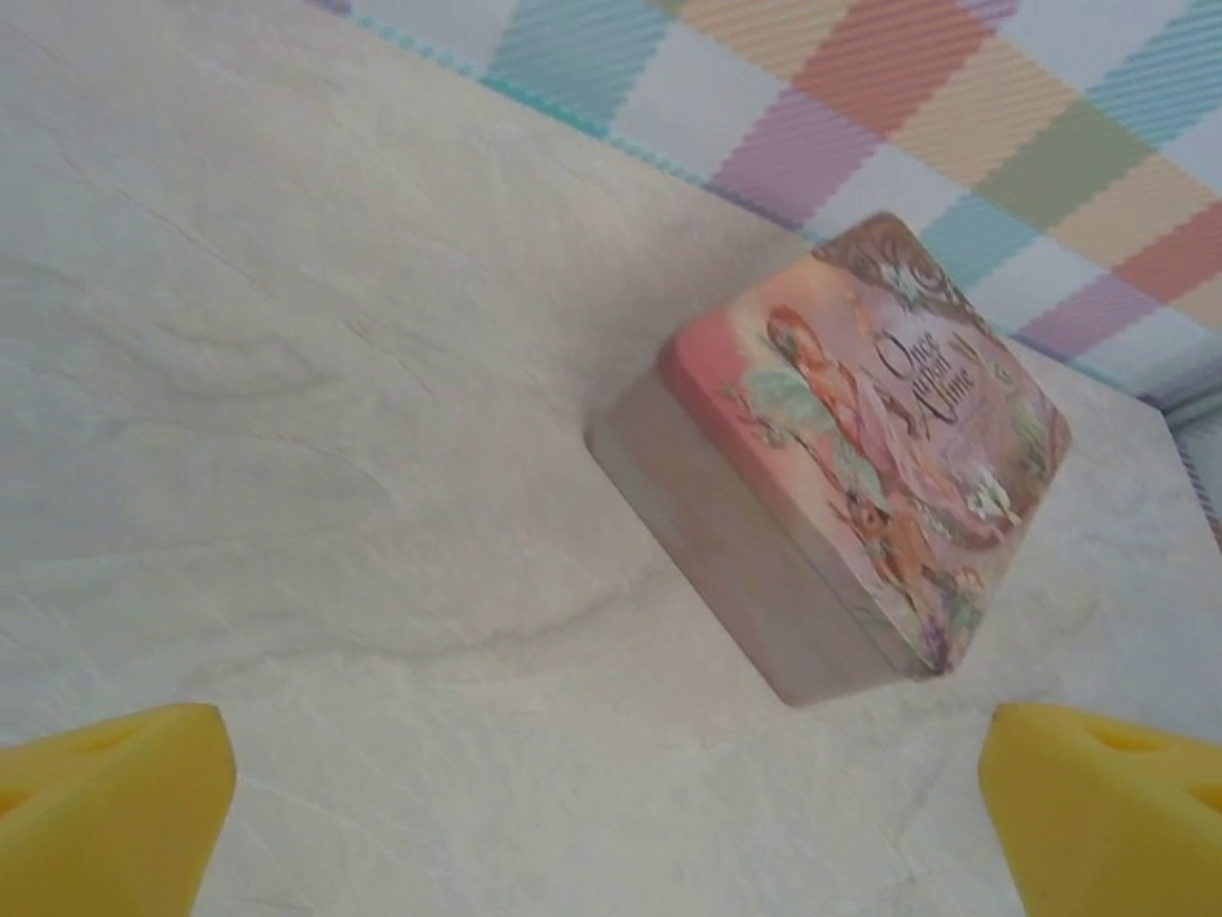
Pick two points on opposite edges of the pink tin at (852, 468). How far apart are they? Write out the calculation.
Actual span ~ 17.6 cm
Edge pixels: (725, 306), (975, 626)
Span in pixels = sqrt((975 - 725)**2 + (626 - 306)**2) = 406 px
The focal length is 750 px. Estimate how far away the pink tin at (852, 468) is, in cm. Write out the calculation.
Distance = focal length * actual span / span in pixels = 750 * 17.6 / 406 = 32.5 cm
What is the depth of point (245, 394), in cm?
29.7
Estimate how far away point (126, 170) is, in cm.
31.4
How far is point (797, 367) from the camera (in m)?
0.337
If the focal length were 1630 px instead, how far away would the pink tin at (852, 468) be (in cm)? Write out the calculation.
Distance = focal length * actual span / span in pixels = 1630 * 17.6 / 406 = 70.7 cm
